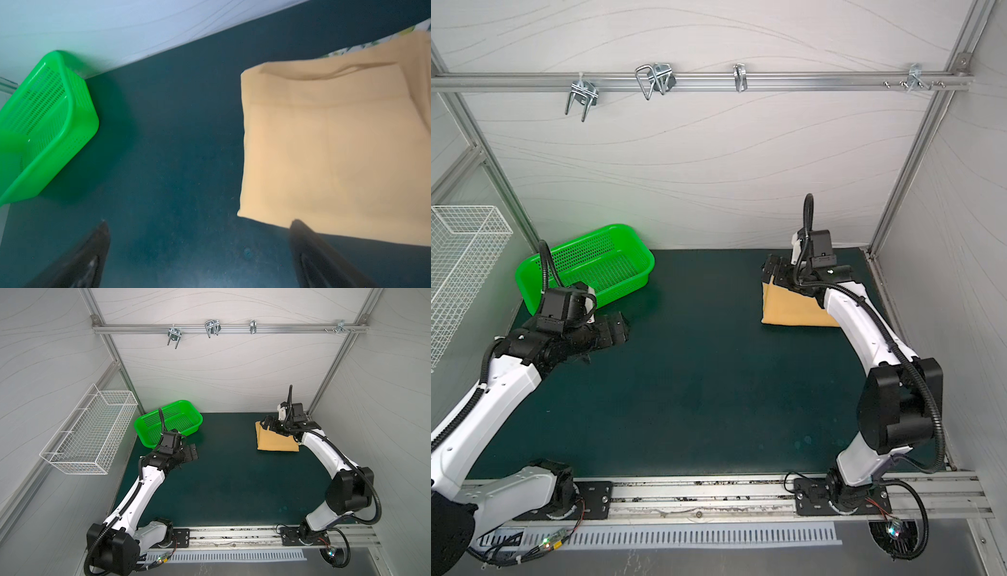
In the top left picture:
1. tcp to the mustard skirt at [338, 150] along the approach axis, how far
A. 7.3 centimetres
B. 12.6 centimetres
B.
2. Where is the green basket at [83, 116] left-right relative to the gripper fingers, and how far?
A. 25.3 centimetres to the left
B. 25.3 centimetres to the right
A.
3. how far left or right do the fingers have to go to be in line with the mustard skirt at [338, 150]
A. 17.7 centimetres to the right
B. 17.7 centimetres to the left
A.
